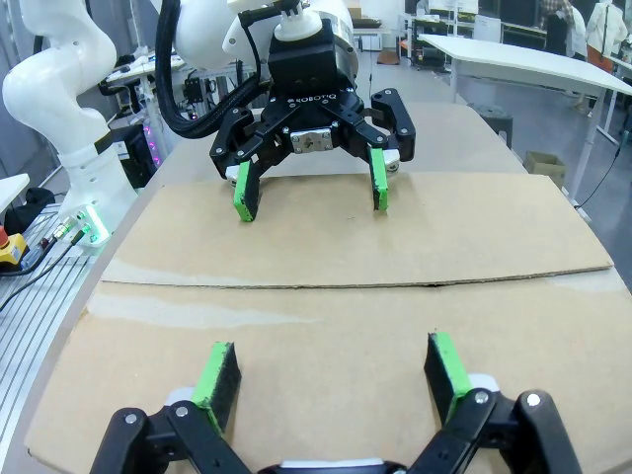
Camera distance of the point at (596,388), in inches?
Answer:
4.6 in from the camera.
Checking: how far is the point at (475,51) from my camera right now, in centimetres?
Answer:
I'd say 122.7 cm.
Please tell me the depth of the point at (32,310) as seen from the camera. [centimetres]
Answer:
Depth: 49.5 cm.
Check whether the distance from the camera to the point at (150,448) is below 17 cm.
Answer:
yes
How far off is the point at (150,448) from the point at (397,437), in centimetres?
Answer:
approx 9.3 cm
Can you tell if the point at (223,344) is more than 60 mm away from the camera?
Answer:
yes
